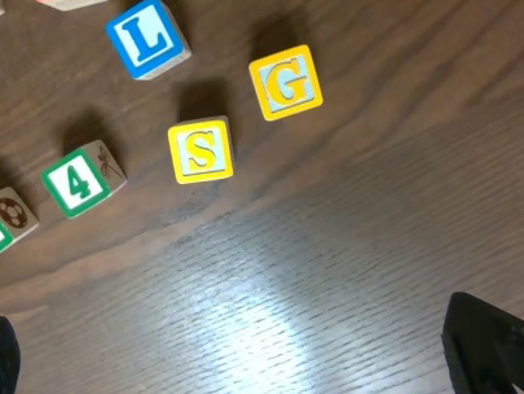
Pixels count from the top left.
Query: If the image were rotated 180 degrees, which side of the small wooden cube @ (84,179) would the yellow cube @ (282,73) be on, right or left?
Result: left
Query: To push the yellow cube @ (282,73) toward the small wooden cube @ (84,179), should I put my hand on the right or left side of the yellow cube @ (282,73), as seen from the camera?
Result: right
